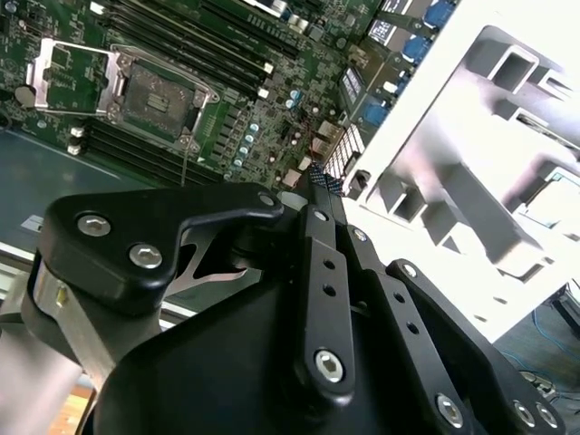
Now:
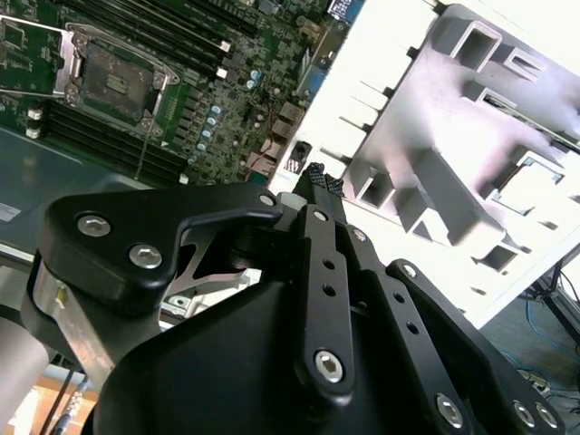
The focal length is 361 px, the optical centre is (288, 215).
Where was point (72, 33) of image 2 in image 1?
[117, 54]
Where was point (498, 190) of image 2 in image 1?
[526, 204]
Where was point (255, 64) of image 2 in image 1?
[294, 84]
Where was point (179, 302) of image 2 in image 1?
hidden
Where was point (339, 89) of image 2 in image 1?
[402, 122]
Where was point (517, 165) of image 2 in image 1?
[546, 180]
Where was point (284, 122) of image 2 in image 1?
[321, 140]
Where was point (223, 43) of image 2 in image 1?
[266, 64]
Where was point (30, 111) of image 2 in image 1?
[73, 129]
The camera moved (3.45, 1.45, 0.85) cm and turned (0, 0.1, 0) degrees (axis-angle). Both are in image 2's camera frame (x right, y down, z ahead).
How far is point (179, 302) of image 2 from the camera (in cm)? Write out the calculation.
In image 1: hidden, so can't triangulate
Depth ≈ 26.9 cm
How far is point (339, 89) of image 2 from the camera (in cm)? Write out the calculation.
In image 1: (402, 122)
Lens distortion: small
With the camera's turn undone = (402, 122) rotated by (0, -0.1, 0) degrees = (401, 122)
Parallax in x = 401 − 339 = 62 px
Pixels from centre = 401 − 288 = 113 px
Depth = (focal length × move right − pixels from centre × move ahead) / parallax = (361 × 3.45 − 113 × 0.85) / 62 = (1245.45 − 96.05) / 62 = 1149.4 / 62 = 18.5 cm
